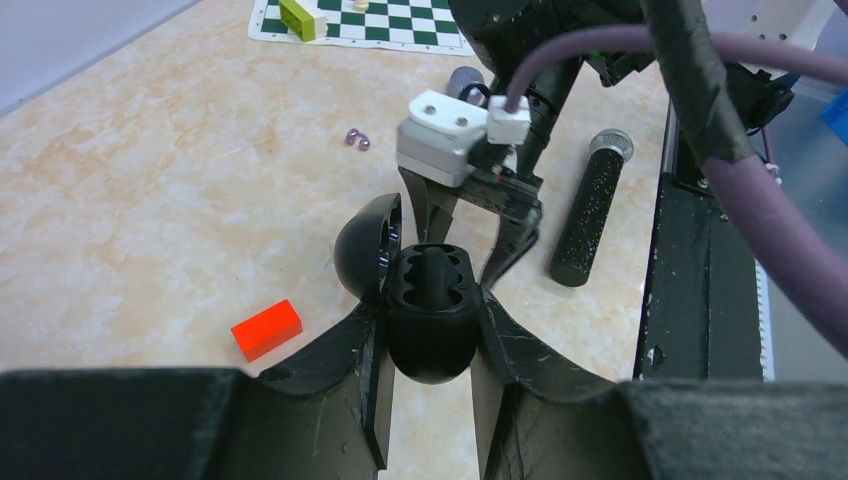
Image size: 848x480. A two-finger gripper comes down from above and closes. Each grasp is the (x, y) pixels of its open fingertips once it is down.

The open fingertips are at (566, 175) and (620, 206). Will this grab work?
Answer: Yes

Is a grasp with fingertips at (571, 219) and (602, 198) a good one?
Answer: No

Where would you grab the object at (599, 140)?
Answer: [[563, 197], [611, 220]]

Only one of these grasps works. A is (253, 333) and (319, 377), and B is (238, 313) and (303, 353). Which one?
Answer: B

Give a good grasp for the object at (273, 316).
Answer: [[218, 351], [319, 316]]

